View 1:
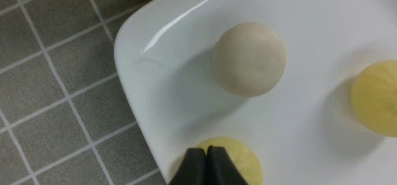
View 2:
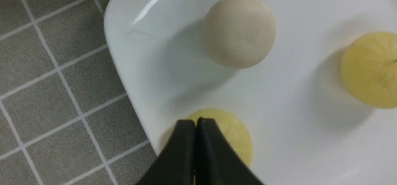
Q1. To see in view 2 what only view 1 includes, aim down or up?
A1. up

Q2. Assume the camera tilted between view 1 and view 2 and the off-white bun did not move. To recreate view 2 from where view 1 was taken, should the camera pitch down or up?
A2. down

